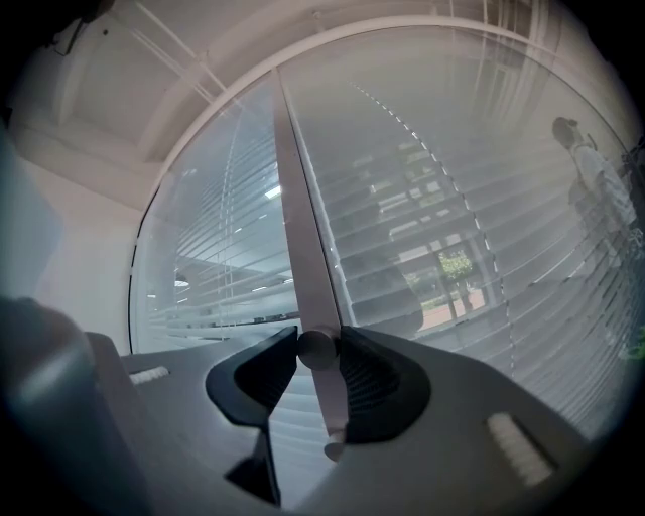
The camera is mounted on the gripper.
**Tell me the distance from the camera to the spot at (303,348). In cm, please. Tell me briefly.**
It's 9.8 cm away.

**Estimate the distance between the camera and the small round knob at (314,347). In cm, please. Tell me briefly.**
Its depth is about 9.7 cm.

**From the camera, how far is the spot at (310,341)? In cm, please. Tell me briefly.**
I'd say 9.7 cm.

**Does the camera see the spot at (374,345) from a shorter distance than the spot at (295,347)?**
Yes.

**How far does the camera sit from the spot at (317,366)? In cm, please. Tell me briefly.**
I'd say 9.6 cm.

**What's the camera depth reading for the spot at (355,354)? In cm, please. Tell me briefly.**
Around 7.8 cm.

